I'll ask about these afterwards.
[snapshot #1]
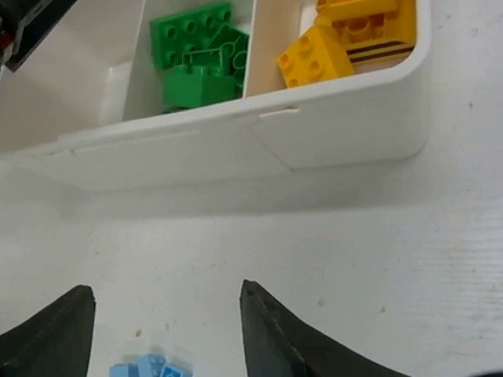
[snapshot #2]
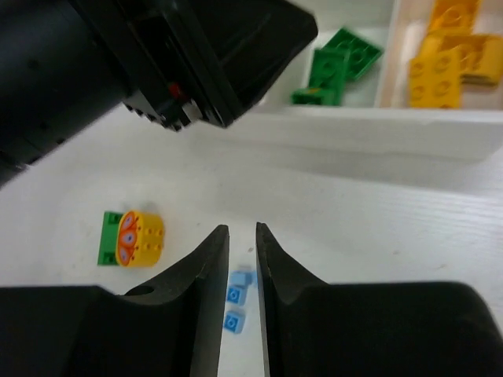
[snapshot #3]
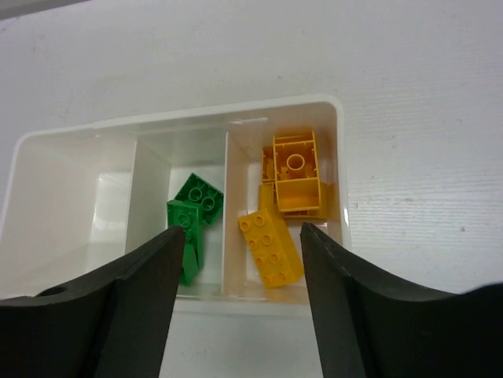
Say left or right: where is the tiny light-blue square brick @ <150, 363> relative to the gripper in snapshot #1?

Left.

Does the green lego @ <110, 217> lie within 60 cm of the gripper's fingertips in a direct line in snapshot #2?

Yes.

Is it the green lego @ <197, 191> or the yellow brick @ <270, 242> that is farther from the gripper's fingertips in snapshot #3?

The green lego.

